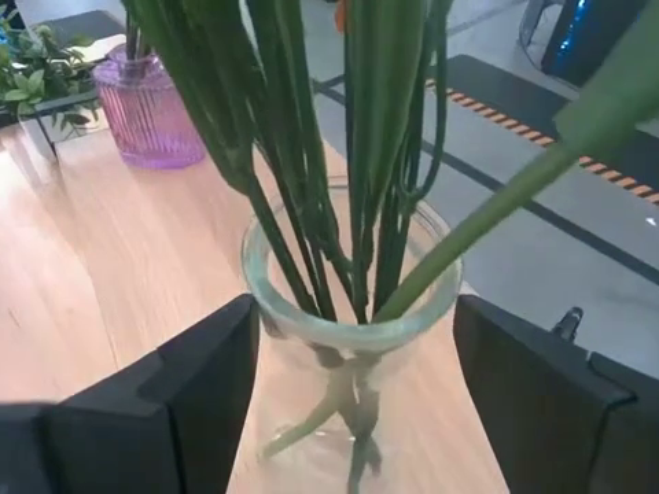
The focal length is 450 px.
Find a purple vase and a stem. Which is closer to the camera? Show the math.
Purple vase: at (158, 142), depth ~ 32.7 cm
Stem: at (555, 159), depth ~ 7.0 cm
Depths: 7.0 < 32.7
Closer: stem
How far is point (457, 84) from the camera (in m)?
2.489
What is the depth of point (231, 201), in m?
0.311
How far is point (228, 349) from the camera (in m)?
0.083
